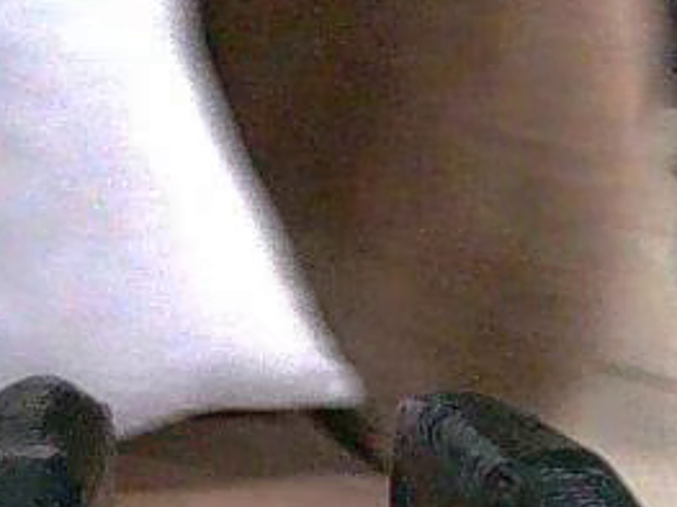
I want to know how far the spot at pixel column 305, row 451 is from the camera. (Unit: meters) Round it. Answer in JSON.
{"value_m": 0.55}
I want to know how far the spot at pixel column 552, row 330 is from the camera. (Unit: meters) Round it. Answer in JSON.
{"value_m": 0.51}
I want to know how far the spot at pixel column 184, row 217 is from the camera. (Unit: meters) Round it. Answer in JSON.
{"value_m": 0.48}
